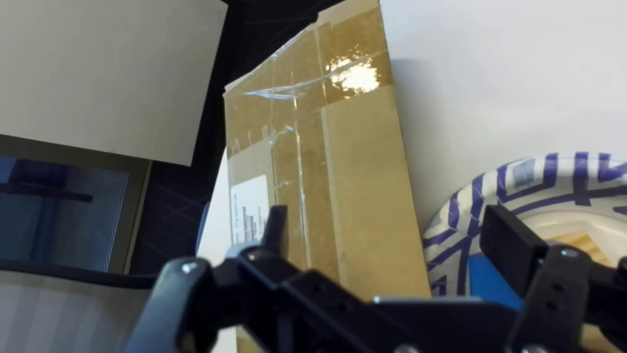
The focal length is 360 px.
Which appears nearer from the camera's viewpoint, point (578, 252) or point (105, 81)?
point (578, 252)

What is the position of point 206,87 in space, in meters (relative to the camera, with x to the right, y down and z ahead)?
(-0.479, -0.400, 1.578)

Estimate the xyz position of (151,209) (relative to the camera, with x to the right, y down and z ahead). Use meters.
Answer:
(-0.911, 0.172, 1.999)

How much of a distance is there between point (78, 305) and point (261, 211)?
0.498 m

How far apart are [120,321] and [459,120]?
2.133ft

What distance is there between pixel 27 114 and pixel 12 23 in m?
0.263

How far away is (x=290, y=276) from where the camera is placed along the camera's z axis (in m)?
0.097

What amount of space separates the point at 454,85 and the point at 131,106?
1.372 m

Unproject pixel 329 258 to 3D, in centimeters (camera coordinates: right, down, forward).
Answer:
(0.8, 4.4, 19.9)

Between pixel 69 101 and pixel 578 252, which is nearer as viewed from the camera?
pixel 578 252

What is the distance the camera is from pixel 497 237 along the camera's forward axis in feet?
0.472

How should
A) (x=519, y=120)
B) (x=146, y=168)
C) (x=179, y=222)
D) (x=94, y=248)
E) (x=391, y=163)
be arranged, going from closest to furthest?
(x=391, y=163)
(x=519, y=120)
(x=179, y=222)
(x=146, y=168)
(x=94, y=248)

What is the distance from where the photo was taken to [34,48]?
109.0cm

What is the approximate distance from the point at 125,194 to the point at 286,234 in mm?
2113

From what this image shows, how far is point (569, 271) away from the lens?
3.92 inches

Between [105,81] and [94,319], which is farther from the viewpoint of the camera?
[105,81]

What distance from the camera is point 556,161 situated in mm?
168

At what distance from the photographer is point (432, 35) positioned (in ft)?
0.821

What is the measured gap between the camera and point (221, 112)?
66.08 inches

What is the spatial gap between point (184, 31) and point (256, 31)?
31.9 centimetres

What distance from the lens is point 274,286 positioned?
9.4 centimetres

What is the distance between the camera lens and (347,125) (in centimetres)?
20.4

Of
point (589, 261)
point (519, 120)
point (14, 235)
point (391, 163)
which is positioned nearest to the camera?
point (589, 261)
